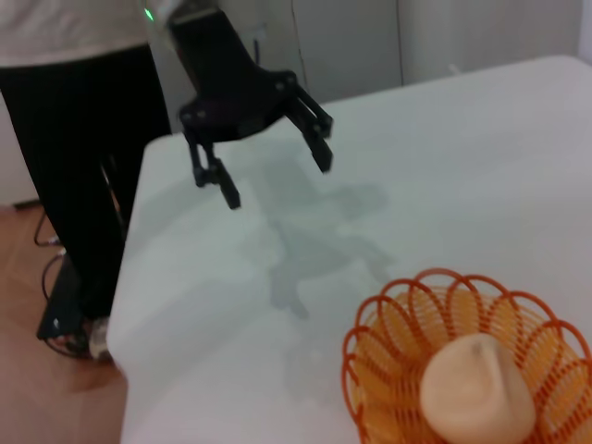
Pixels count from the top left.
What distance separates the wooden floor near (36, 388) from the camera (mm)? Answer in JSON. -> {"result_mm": 1445}
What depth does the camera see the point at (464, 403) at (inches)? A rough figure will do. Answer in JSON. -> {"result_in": 11}
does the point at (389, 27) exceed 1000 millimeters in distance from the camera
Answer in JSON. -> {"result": true}
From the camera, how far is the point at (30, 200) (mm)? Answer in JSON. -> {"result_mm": 2139}
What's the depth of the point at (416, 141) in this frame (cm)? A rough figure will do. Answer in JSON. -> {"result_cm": 65}
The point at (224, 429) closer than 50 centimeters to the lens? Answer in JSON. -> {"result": true}
